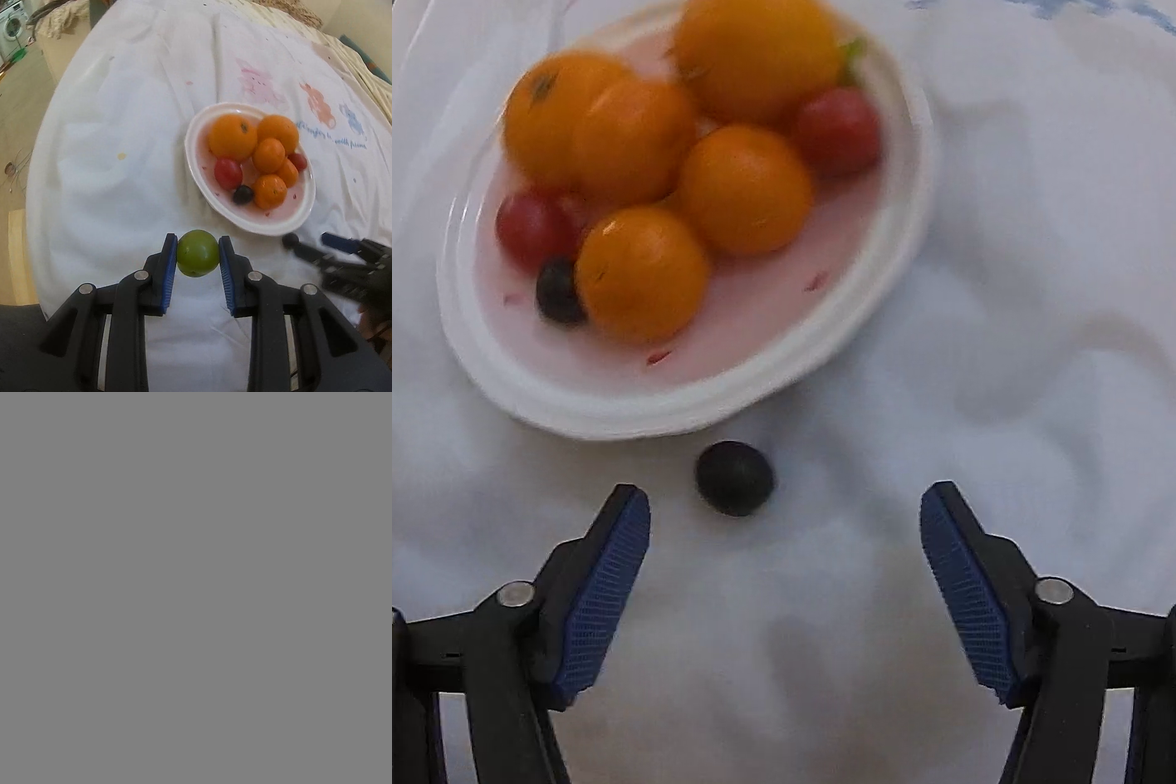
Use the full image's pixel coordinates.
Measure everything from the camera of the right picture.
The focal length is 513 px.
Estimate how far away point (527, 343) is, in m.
0.173
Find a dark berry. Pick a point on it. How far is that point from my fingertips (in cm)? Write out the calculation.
Where the fingertips would meet: pixel (790, 502), depth ≈ 12.9 cm
Dark berry: pixel (734, 475), depth ≈ 14.6 cm
Ahead = object depth - fingertip depth = 14.6 - 12.9 = 1.7 cm
Right of the fingertips ≈ -1.6 cm
Down from the fingertips ≈ -0.3 cm
Total distance = sqrt(ahead^2 + right^2 + down^2) = sqrt(1.7^2 + (-1.6)^2 + (-0.3)^2) = 2.4 cm
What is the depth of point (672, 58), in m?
0.153
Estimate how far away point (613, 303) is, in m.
0.146
